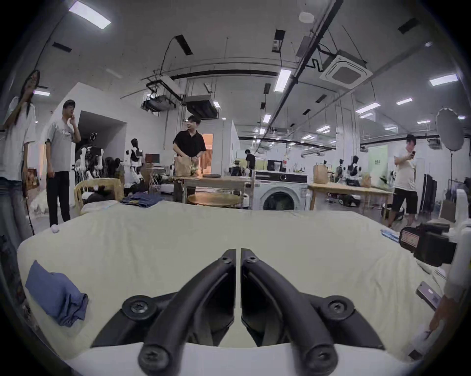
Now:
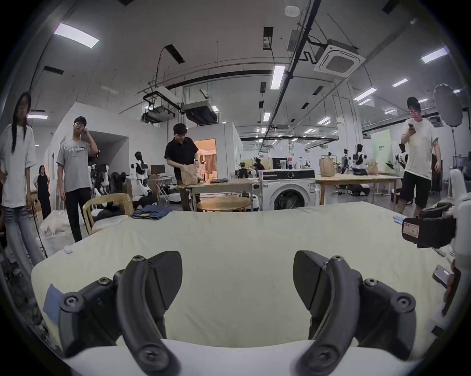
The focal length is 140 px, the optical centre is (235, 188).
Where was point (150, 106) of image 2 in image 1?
[152, 94]
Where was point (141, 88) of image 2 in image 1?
[145, 75]
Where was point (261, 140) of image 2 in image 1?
[259, 141]
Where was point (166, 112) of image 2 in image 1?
[167, 102]
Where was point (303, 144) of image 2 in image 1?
[300, 150]
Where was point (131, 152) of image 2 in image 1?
[127, 138]
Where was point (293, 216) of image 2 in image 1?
[282, 218]
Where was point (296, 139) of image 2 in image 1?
[293, 144]
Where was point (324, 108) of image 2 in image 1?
[325, 116]
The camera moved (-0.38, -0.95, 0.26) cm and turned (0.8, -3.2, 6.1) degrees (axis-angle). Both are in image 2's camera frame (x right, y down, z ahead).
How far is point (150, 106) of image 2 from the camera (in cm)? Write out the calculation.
Same point in image 1: (152, 94)
Lens distortion: too large to triangulate
Depth ≈ 427.9 cm
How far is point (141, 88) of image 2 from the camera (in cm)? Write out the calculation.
Same point in image 1: (145, 75)
Lens distortion: too large to triangulate
Depth ≈ 390.9 cm
